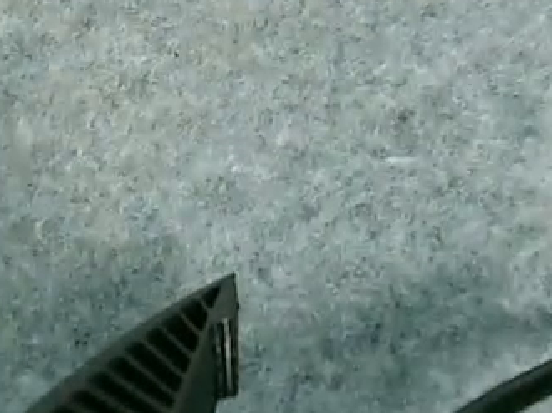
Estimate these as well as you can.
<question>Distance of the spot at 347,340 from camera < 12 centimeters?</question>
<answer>no</answer>
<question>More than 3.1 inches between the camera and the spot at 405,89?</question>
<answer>yes</answer>
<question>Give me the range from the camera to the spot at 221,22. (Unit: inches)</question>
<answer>7.1 inches</answer>
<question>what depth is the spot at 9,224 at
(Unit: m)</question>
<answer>0.178 meters</answer>
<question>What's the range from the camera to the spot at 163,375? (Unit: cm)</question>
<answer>10.9 centimeters</answer>
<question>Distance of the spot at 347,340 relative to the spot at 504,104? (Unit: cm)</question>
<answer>5.9 centimeters</answer>
